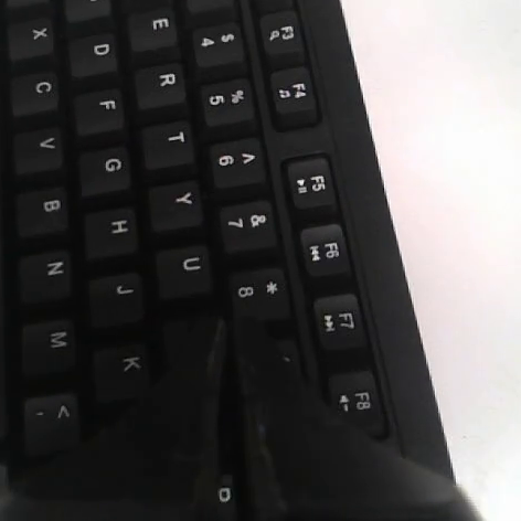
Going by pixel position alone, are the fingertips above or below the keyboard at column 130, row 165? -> In the picture, the fingertips are below the keyboard at column 130, row 165.
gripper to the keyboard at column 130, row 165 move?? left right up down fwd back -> To get to the keyboard: 27 millimeters to the left, 38 millimeters up and 53 millimeters forward.
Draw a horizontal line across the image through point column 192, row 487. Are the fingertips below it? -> No.
